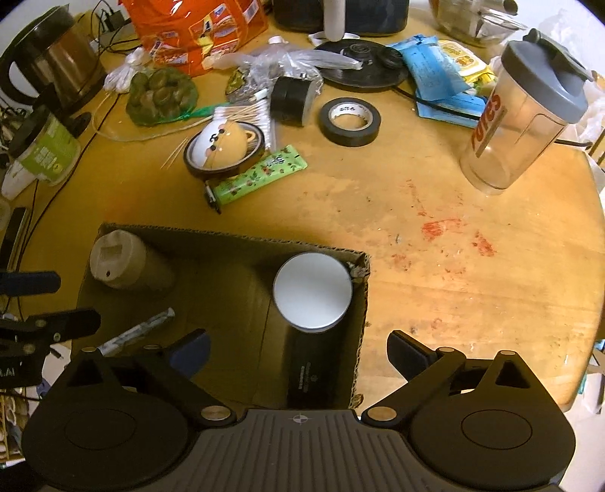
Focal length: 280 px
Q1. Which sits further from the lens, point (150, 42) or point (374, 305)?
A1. point (150, 42)

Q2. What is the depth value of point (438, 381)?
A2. around 6.6 cm

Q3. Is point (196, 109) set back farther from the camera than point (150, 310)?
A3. yes

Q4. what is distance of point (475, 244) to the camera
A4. around 25.8 cm

